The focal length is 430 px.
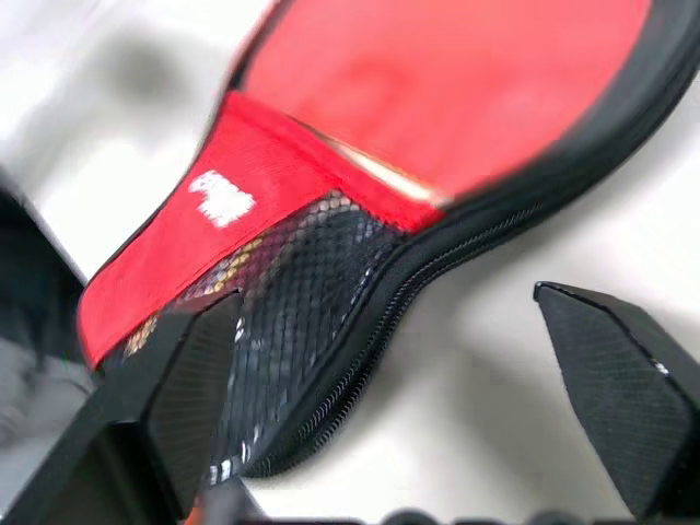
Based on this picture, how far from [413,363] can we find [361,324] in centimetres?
2.2

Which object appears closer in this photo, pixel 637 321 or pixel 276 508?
pixel 637 321

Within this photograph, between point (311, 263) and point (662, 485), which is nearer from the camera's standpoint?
point (662, 485)

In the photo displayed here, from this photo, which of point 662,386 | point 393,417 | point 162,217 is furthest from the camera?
point 162,217

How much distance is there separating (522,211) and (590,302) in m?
0.052

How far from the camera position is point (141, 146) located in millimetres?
243

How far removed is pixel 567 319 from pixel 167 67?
26.5 cm

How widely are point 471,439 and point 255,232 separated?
0.331ft

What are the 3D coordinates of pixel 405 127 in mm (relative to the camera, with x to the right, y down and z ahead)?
(21, -48, 155)

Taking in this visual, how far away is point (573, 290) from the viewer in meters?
0.095

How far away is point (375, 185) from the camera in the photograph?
5.75 inches

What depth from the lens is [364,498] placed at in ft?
0.427

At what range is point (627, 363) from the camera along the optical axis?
0.071 meters

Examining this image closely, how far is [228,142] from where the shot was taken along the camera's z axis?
7.30 inches

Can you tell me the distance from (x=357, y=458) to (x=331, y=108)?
12.9 cm

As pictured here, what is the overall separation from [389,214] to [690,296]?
0.285 ft

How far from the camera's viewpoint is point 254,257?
15.7 centimetres

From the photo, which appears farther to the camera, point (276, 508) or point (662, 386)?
point (276, 508)

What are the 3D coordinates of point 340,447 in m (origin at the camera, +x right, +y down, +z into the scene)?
(-0.002, 0.060, 0.137)

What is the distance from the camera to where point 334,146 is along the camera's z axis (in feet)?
0.536

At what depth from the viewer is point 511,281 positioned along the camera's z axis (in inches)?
5.27

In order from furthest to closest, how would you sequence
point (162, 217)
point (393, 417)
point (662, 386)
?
point (162, 217) > point (393, 417) > point (662, 386)

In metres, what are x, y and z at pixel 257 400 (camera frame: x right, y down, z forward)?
(-0.028, 0.045, 0.137)
